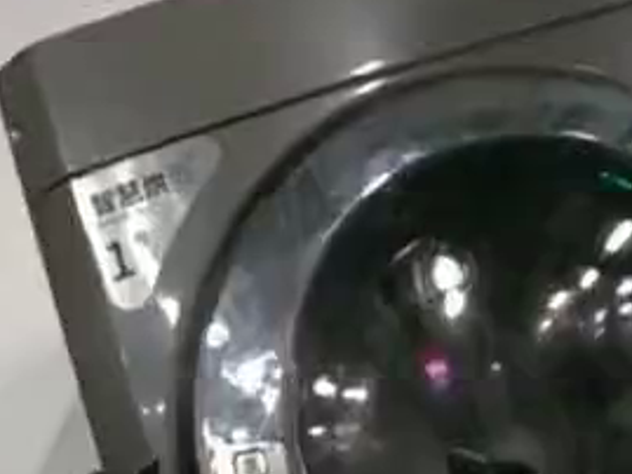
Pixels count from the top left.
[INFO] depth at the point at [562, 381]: 68 centimetres
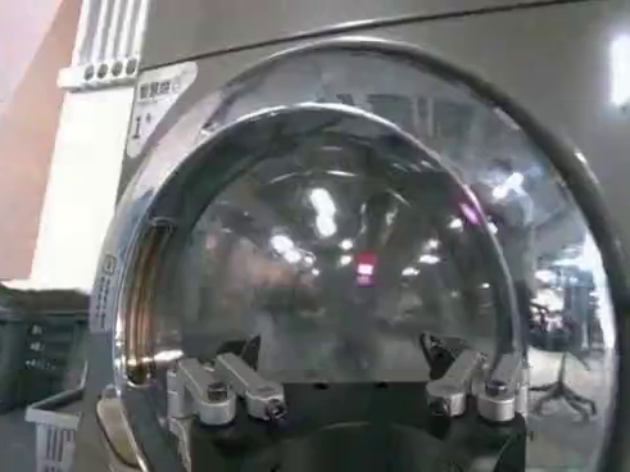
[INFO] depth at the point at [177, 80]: 56 centimetres
